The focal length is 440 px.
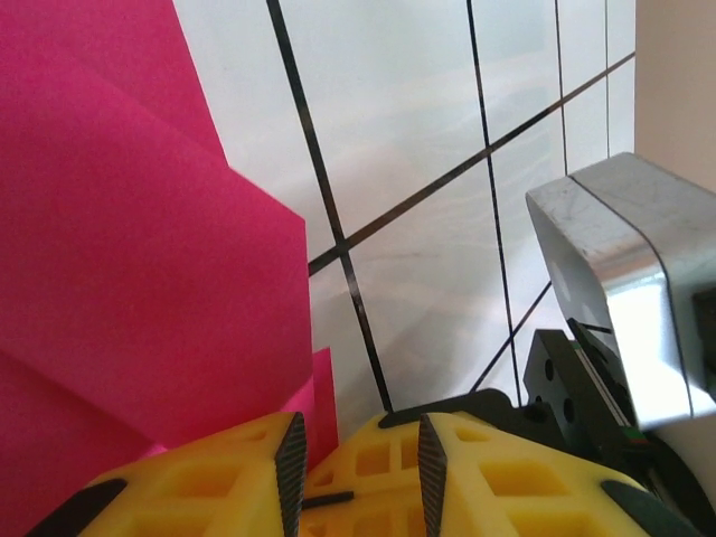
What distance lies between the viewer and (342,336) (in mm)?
137

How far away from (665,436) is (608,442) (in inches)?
0.70

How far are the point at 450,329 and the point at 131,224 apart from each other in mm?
136

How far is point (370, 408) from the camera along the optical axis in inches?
5.96

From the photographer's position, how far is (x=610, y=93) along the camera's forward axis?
33.2 centimetres

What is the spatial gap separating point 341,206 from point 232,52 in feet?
0.164

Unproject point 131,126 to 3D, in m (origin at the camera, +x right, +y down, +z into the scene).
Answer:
(-0.042, -0.027, 0.082)

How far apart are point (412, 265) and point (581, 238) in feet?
0.287

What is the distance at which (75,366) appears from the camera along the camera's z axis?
78mm

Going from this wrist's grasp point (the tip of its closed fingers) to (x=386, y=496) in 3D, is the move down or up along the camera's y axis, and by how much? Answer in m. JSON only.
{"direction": "down", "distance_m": 0.022}

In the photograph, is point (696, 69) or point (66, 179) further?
point (696, 69)

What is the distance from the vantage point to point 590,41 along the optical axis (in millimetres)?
287

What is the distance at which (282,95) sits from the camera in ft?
0.365

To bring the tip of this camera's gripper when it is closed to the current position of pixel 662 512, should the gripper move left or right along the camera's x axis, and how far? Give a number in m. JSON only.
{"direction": "right", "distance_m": 0.038}

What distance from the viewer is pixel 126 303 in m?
0.082

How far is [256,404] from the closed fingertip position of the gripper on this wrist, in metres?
0.029

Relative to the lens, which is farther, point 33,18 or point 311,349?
point 311,349

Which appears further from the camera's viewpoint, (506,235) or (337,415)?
(506,235)

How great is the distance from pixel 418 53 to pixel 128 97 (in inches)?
4.07

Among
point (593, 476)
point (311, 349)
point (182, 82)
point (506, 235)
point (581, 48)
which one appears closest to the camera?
point (593, 476)

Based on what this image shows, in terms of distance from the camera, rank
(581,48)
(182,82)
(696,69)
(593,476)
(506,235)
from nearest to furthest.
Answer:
1. (593,476)
2. (182,82)
3. (506,235)
4. (581,48)
5. (696,69)

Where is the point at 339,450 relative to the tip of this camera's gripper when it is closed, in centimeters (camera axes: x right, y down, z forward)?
(-0.6, 1.8, 3.5)

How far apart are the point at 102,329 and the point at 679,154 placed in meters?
0.560

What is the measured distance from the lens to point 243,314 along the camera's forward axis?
0.102 m

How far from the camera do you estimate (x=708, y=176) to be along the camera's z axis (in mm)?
456

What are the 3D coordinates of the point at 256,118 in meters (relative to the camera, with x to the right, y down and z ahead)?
(-0.024, -0.037, 0.106)

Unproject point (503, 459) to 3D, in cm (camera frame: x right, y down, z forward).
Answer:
(2.4, 3.0, 7.0)
